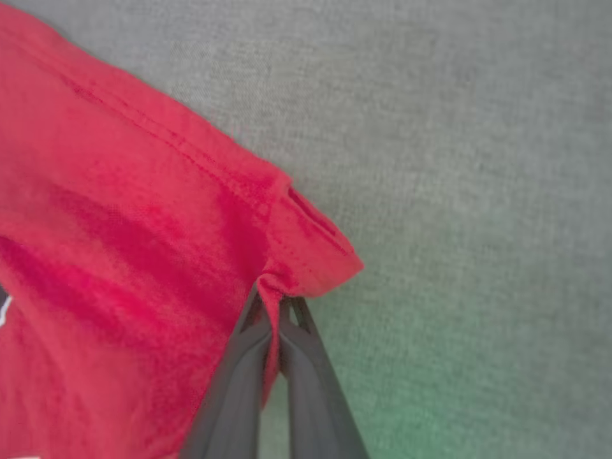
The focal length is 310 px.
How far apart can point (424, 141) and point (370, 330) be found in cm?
7.4

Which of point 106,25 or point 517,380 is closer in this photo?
point 517,380

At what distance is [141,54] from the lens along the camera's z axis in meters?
0.137

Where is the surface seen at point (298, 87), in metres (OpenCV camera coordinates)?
(-0.003, -0.059, 0.131)

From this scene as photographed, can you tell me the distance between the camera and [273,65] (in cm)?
13.4

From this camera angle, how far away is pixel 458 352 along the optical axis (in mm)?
113

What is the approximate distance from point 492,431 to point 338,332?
0.059 meters

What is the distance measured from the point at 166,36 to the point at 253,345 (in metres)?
0.146

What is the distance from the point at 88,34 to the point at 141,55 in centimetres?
3.4

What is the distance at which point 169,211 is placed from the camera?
11.4 centimetres

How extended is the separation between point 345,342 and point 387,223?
0.149ft

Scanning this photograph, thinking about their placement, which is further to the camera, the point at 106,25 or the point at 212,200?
the point at 106,25

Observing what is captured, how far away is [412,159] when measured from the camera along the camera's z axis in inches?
4.93

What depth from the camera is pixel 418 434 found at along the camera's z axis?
0.111m

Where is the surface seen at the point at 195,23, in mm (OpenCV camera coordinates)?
(-51, -96, 140)

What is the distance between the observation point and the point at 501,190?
12.3 cm

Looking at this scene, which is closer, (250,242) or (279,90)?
(250,242)

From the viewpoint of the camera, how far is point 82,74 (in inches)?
4.71

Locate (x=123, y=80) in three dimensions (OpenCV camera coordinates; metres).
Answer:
(-0.074, -0.061, 0.119)

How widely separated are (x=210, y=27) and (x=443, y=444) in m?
0.190

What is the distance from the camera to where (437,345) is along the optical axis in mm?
114
